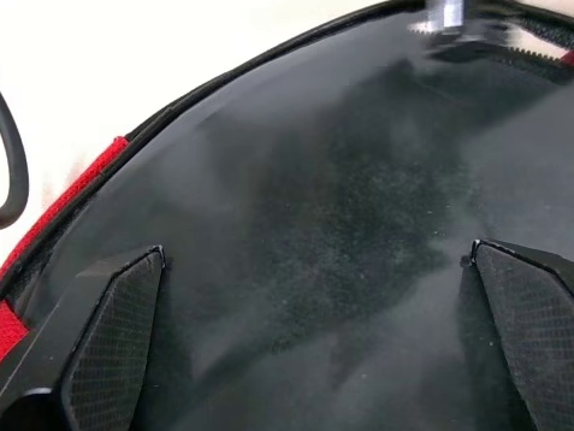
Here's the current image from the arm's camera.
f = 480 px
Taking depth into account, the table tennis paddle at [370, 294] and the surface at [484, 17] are 80 mm apart.
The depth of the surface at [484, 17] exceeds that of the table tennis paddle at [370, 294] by 25 mm.
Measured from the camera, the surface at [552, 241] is 106 mm away.
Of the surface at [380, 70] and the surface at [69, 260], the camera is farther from the surface at [380, 70].
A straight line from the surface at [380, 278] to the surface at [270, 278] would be 24 mm long.
